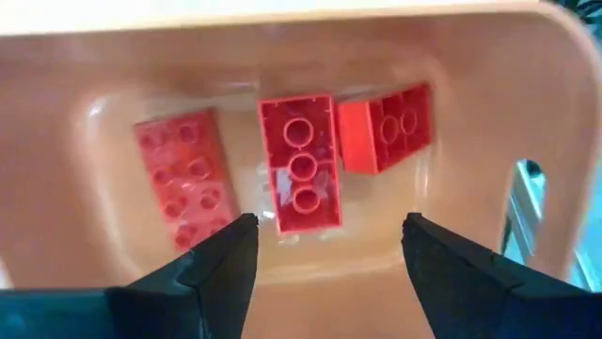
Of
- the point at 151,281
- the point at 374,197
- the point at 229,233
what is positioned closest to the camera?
the point at 151,281

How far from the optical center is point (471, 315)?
68 mm

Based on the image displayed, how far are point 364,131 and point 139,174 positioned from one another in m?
0.116

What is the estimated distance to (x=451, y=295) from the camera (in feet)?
0.248

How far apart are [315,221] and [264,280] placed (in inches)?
2.19

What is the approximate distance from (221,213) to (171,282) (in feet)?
0.302

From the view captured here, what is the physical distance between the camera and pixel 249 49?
0.456 ft

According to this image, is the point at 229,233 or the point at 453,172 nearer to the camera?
the point at 229,233

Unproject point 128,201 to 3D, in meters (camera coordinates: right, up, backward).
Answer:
(-0.094, -0.015, -0.162)

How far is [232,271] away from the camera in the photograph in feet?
0.253

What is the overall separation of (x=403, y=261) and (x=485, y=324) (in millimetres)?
121

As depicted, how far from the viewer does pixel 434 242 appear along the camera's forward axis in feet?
0.271

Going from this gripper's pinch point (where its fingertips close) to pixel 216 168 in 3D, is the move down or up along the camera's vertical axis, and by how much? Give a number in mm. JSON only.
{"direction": "up", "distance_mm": 21}

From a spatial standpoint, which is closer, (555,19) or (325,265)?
(555,19)

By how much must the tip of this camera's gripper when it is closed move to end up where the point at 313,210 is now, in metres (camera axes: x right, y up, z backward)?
(-0.005, 0.001, -0.035)

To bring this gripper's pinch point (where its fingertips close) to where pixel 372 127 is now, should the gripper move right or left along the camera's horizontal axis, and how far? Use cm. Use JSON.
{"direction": "right", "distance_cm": 1.9}

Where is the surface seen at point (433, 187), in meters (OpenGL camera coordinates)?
(0.068, -0.008, -0.160)

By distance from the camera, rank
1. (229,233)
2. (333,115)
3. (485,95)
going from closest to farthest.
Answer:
(229,233) → (485,95) → (333,115)

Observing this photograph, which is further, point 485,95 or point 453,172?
point 453,172

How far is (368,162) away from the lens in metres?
0.134

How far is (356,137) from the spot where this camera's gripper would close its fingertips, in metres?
0.046

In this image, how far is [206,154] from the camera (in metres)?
0.146

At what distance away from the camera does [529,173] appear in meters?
0.109

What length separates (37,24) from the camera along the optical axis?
69 mm

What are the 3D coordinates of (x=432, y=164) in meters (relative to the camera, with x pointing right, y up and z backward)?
(0.067, 0.004, -0.157)

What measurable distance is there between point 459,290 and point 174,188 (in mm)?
126

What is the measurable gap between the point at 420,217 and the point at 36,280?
153 mm
